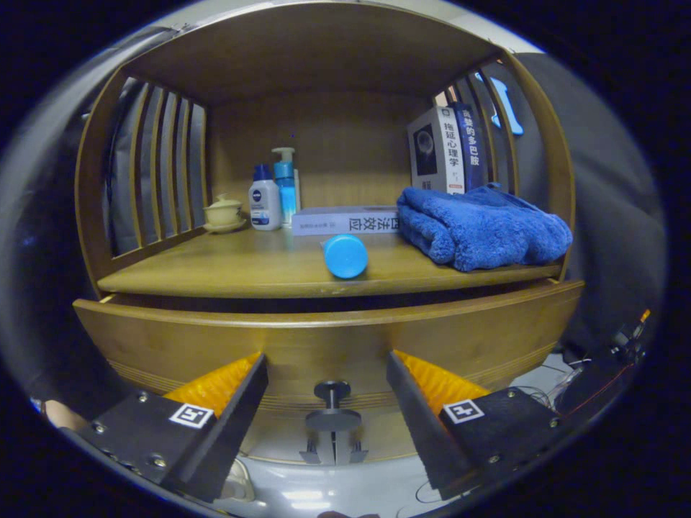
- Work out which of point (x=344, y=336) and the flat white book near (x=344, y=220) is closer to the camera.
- Point (x=344, y=336) is closer to the camera.
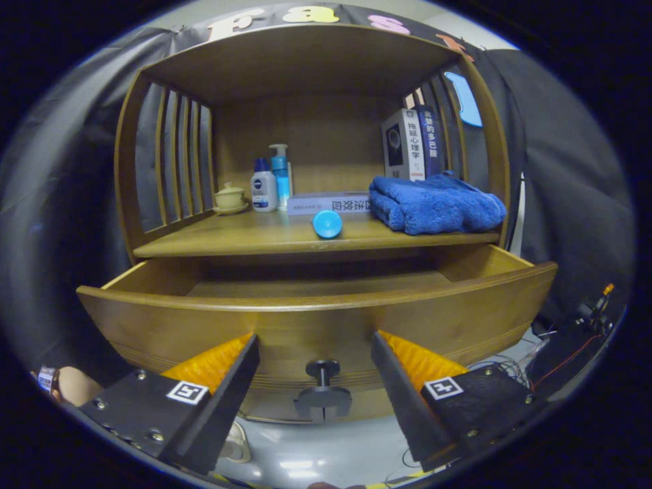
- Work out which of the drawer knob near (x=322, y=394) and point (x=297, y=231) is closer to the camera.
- The drawer knob near (x=322, y=394) is closer to the camera.
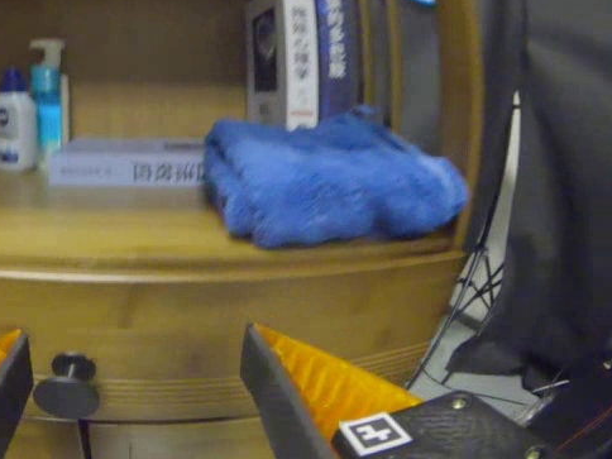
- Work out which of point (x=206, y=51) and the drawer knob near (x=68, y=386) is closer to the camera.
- The drawer knob near (x=68, y=386) is closer to the camera.
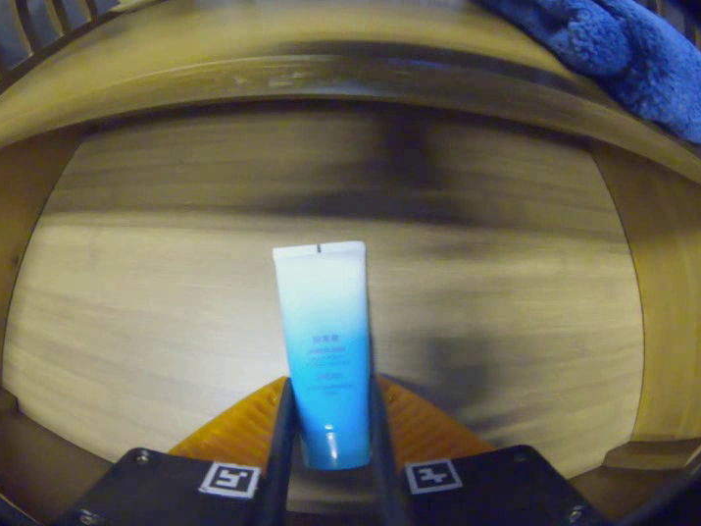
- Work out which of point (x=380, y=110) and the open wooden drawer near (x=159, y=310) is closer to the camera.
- The open wooden drawer near (x=159, y=310) is closer to the camera.
